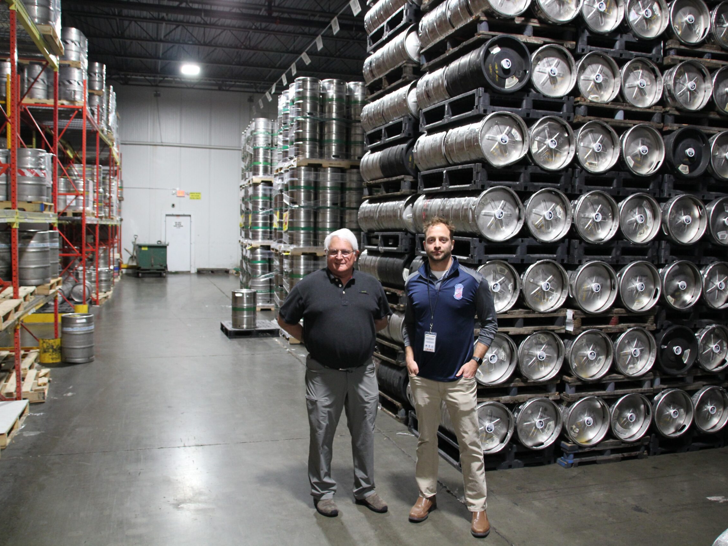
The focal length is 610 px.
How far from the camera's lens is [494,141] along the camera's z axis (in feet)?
16.6

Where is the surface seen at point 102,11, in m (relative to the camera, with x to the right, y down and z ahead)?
(-8.10, -8.11, 19.00)

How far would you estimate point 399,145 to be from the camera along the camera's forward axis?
22.4 ft

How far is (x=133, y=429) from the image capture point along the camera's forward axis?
604 cm

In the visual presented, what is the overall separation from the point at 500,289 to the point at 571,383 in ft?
3.52

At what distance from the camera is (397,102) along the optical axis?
6.69 metres

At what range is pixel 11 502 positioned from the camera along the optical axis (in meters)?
4.38

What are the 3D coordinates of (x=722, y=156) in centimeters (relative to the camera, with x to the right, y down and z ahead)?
(343, -111, 574)

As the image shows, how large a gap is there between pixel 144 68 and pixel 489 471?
2484cm

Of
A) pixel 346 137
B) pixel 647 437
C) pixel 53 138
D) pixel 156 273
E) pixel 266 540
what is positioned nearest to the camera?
pixel 266 540

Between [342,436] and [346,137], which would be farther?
[346,137]

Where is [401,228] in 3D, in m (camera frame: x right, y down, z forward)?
(0.41, -0.48, 6.61)

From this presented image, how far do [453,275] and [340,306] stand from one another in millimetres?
782

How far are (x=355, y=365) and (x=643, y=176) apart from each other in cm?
332

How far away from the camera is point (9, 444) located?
5.53m

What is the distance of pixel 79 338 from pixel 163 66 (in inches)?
751

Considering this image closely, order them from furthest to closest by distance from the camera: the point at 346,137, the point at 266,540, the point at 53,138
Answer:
the point at 53,138 → the point at 346,137 → the point at 266,540

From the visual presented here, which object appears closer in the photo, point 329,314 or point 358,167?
point 329,314

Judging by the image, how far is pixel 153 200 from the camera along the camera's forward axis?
26.2m

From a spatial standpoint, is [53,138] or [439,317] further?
[53,138]

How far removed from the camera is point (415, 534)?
4.00 metres

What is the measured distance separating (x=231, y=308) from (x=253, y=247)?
3.21 m

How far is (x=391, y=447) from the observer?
223 inches
